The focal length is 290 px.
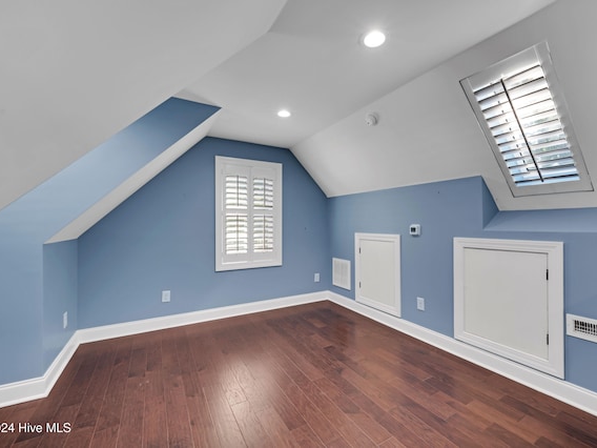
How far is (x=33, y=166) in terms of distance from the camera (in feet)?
4.12

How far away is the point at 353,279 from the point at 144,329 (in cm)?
272

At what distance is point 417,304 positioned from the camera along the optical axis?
124 inches

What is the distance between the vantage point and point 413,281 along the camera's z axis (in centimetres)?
321

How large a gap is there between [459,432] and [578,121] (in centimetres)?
207

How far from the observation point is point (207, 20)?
1.21 m

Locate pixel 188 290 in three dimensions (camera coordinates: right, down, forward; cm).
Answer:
(-137, 84, 371)

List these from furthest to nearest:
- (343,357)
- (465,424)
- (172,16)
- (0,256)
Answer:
(343,357) > (0,256) > (465,424) > (172,16)

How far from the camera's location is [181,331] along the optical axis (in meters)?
3.45

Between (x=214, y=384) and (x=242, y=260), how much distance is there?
189 cm

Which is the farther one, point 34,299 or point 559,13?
point 34,299

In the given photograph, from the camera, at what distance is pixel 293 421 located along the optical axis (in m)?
1.87

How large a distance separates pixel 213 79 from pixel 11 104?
1673 millimetres

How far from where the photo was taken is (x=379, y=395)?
2.11 meters

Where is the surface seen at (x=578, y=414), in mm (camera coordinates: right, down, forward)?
(1870, 1271, 1826)

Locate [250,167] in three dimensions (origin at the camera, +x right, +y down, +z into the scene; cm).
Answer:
(-66, -79, 410)

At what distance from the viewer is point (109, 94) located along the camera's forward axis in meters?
1.20

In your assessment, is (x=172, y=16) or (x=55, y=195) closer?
(x=172, y=16)

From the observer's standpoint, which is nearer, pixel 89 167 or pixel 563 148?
pixel 563 148

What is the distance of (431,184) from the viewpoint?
303cm

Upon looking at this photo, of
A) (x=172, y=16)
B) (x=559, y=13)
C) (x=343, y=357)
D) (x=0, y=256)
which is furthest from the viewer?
(x=343, y=357)

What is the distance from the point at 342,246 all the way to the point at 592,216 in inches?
114

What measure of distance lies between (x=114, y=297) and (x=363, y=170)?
3252 mm
